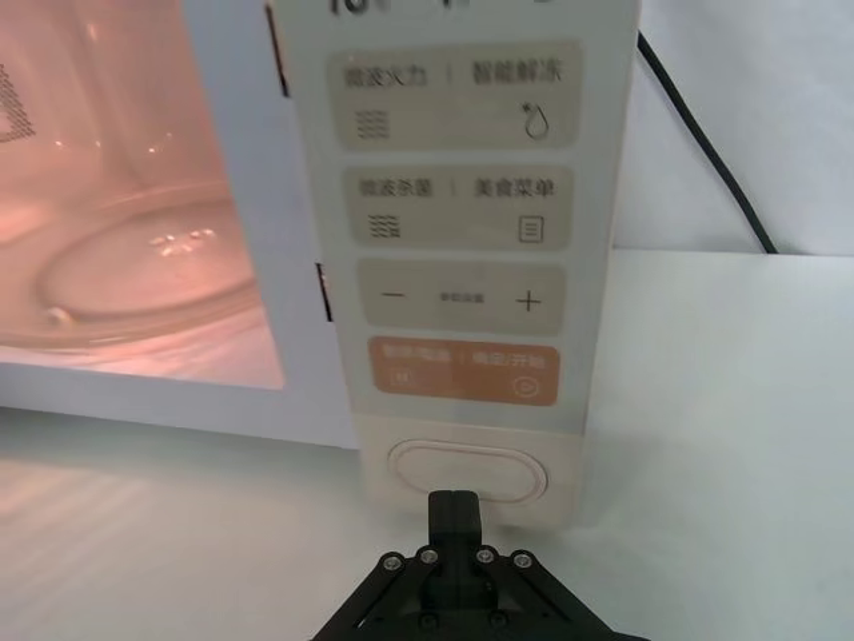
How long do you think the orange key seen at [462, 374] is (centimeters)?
5.8
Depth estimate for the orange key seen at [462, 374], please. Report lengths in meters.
0.163
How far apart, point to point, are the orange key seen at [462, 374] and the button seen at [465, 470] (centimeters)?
4.4
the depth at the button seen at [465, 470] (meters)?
0.187
